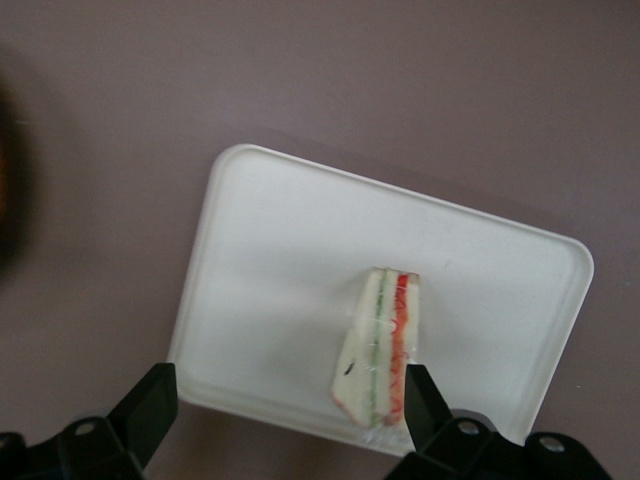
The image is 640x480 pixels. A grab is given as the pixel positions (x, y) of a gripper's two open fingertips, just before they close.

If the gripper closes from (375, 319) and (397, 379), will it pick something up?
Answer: No

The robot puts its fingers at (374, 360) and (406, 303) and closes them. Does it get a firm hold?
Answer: No

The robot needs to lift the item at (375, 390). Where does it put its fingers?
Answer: [[353, 345], [419, 354]]

